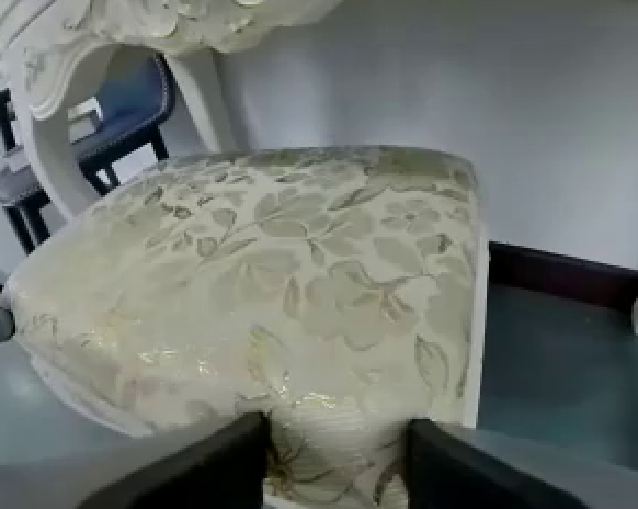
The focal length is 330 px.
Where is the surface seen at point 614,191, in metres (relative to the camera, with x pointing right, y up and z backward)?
(0.483, 0.107, -0.428)

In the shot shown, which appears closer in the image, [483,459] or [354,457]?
[483,459]

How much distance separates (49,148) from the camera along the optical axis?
420mm

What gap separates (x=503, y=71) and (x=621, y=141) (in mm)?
213

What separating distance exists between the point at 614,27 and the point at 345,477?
0.571 meters

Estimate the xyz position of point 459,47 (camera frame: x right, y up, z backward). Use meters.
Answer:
(0.207, 0.315, -0.433)

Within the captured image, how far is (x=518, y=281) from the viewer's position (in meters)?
0.630

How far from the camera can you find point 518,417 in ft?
1.449

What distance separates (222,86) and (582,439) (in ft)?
3.194

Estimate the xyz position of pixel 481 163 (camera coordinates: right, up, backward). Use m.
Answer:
(0.283, 0.162, -0.536)

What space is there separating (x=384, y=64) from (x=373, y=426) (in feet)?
1.867

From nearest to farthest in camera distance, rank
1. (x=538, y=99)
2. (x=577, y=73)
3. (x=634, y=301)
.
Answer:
(x=577, y=73) < (x=538, y=99) < (x=634, y=301)

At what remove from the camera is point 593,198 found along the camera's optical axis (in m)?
0.457

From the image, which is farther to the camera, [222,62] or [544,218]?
[222,62]

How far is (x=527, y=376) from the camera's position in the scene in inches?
19.32

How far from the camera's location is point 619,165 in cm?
40.1

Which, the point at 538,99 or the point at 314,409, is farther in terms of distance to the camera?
the point at 538,99

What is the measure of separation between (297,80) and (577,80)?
0.487 metres

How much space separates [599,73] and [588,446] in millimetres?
552

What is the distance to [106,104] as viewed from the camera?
76.8 centimetres

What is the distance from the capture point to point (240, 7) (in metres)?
0.149

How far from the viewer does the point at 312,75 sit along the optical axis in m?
0.591

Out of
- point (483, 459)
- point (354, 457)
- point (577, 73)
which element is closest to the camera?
point (483, 459)
